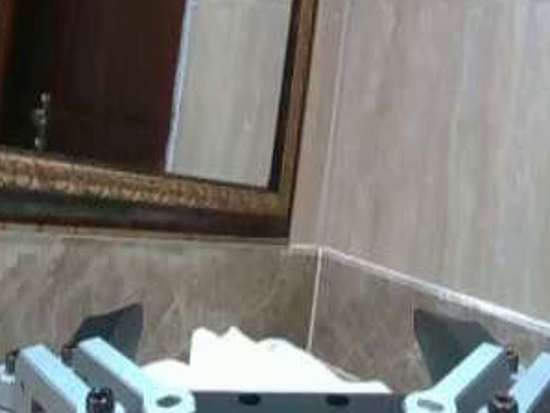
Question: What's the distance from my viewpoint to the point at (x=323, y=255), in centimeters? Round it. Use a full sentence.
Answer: Looking through the camera, the point at (x=323, y=255) is about 87cm away.

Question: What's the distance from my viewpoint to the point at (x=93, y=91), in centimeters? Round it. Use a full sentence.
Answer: Looking through the camera, the point at (x=93, y=91) is about 136cm away.

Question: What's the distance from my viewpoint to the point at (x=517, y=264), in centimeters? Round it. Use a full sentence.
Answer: Looking through the camera, the point at (x=517, y=264) is about 72cm away.

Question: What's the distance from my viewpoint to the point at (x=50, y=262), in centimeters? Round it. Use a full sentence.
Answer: Looking through the camera, the point at (x=50, y=262) is about 57cm away.

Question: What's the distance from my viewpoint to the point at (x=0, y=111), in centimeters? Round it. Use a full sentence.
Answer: Looking through the camera, the point at (x=0, y=111) is about 144cm away.

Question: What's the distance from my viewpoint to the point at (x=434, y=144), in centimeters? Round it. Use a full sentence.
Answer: Looking through the camera, the point at (x=434, y=144) is about 80cm away.

